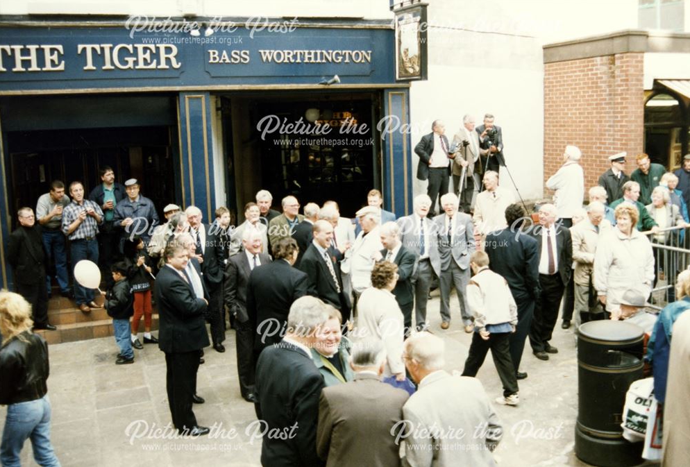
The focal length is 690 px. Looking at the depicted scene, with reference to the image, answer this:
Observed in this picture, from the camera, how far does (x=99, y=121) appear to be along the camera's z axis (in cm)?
1115

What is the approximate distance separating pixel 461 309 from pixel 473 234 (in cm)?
111

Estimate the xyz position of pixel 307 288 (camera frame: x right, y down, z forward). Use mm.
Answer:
(-414, 612, 7719)

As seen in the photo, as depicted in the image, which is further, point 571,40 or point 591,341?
point 571,40

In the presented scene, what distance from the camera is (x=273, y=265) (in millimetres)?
6883

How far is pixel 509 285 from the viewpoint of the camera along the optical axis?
8.02 metres

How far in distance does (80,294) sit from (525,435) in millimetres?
6798

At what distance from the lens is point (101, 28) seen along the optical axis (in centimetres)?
1035

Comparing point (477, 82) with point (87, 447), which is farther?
point (477, 82)

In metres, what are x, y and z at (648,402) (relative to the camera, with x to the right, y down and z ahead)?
(2.64, 1.48, 6.03)

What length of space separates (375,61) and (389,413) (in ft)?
29.1

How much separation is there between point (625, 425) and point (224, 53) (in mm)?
8011

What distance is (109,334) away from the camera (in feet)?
33.8

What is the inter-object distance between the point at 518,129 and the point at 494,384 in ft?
26.0

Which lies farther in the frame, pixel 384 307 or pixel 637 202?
pixel 637 202

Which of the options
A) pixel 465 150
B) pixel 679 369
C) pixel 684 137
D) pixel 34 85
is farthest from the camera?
pixel 684 137

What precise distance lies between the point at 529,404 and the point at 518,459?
123 centimetres

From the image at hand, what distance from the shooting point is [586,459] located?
20.9 feet

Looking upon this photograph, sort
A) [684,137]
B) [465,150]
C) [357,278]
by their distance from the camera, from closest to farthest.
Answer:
1. [357,278]
2. [465,150]
3. [684,137]

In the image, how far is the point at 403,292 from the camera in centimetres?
829

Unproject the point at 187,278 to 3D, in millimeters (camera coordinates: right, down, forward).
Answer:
(-1605, 461, 7067)

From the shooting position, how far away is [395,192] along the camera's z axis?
40.7 ft

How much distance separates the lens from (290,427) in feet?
14.3
